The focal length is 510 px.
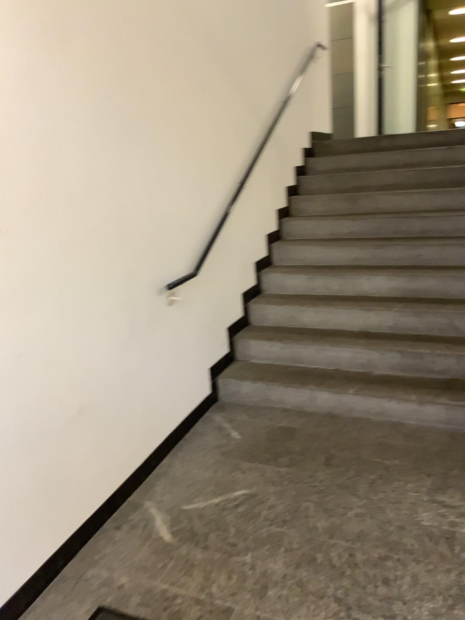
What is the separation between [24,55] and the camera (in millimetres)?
1687

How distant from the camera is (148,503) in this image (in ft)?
7.41

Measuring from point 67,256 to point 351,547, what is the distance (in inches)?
60.1

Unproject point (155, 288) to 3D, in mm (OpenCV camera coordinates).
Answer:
(-376, -74, 2520)

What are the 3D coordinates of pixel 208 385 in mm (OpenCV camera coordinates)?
(-142, 502, 3141)

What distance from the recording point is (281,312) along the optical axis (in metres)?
3.58

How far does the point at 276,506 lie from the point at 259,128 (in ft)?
8.81

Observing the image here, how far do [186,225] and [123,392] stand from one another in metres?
0.99

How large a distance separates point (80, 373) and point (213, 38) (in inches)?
84.1

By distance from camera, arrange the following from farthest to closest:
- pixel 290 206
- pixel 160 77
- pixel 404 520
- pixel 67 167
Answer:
1. pixel 290 206
2. pixel 160 77
3. pixel 404 520
4. pixel 67 167

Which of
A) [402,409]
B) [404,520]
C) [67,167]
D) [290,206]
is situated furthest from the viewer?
[290,206]

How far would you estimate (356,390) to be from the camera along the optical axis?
2.97 meters

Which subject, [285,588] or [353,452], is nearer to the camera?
[285,588]

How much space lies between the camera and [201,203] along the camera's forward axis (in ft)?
9.69

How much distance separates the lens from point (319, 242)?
415 cm

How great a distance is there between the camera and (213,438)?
2775 millimetres

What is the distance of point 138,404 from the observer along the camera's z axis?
94.9 inches

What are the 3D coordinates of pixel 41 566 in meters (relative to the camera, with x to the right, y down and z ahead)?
(-0.69, 0.95, 1.85)

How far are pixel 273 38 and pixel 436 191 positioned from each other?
1797 millimetres

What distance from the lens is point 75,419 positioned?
78.3 inches

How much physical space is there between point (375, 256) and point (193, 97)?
182cm

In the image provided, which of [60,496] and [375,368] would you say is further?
[375,368]

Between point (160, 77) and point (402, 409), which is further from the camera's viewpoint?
point (402, 409)
